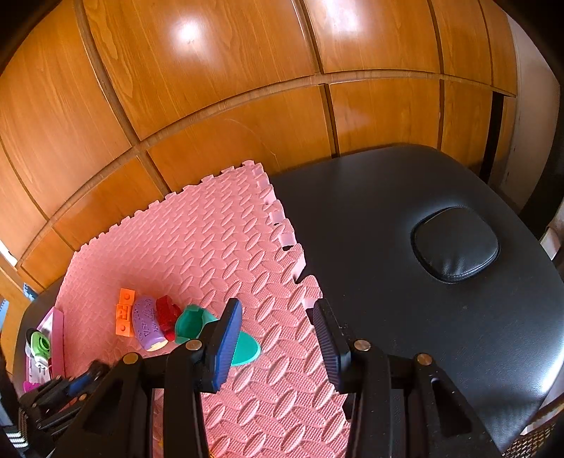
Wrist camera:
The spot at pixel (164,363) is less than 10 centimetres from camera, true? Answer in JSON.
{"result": true}

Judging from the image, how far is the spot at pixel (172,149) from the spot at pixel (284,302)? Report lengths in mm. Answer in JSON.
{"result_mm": 364}

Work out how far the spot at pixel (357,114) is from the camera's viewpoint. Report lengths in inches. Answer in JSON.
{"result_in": 15.4}

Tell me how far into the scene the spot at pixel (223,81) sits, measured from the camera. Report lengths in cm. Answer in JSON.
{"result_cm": 30.0}

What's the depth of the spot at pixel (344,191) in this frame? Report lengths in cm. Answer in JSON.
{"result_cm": 32.6}

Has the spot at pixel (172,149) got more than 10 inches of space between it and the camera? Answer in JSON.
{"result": true}

